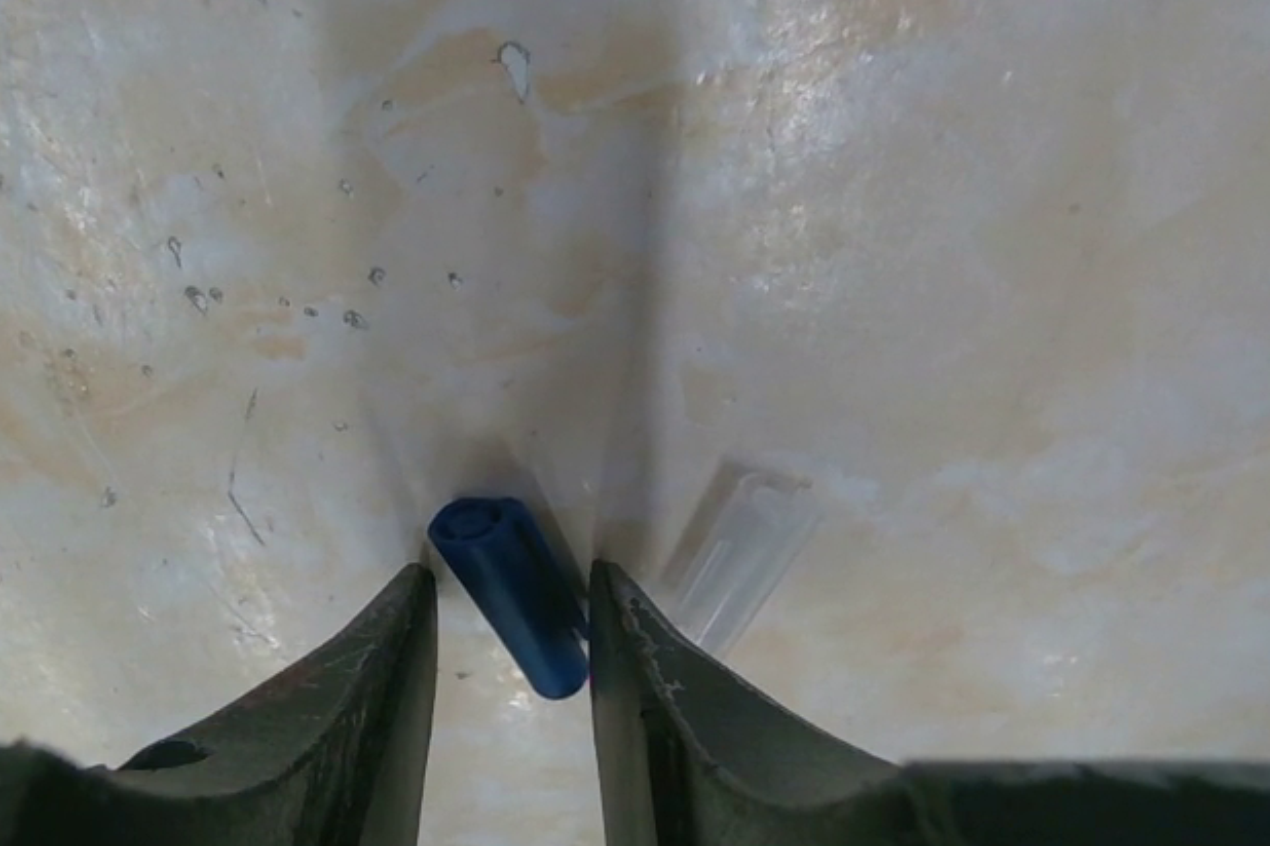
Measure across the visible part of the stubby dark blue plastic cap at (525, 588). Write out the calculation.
Real span ≈ 1.4 cm
Opposite edges: (485, 616), (558, 566)
Span in pixels = √((558 − 485)² + (616 − 566)²) = 88 px
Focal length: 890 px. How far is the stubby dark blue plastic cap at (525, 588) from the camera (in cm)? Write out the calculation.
Depth = focal length × real span ÷ span in pixels = 890 × 1.4 ÷ 88 = 14.2 cm
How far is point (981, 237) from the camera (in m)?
0.111
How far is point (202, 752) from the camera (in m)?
0.073
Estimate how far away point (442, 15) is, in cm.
9.7
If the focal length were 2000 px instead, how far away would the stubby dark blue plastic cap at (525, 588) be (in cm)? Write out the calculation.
Depth = focal length × real span ÷ span in pixels = 2000 × 1.4 ÷ 88 = 31.8 cm
